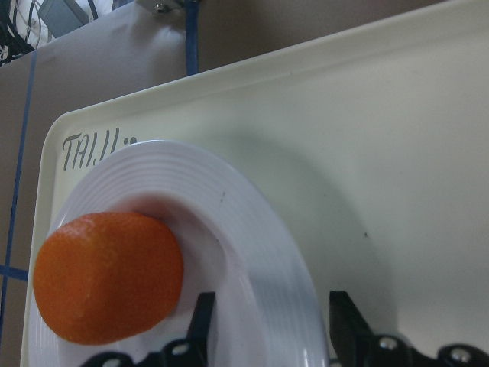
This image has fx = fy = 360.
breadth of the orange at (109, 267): 3 inches
